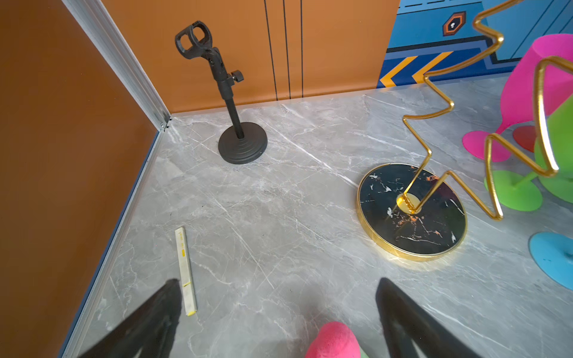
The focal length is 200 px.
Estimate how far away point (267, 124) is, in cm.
49.3
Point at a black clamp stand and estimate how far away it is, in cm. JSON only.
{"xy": [243, 138], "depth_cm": 44.1}
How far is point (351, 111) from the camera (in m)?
0.485
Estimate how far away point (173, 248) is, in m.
0.344
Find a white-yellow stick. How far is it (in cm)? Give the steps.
Pixel: (188, 288)
Opposite edges: (179, 228), (191, 315)
Size in pixels = sqrt((191 - 179)^2 + (315 - 228)^2) = 88 px
Physical size: about 13.0 cm
Distance = focal length * physical size / size in pixels = 200 * 13.0 / 88 = 29.5 cm
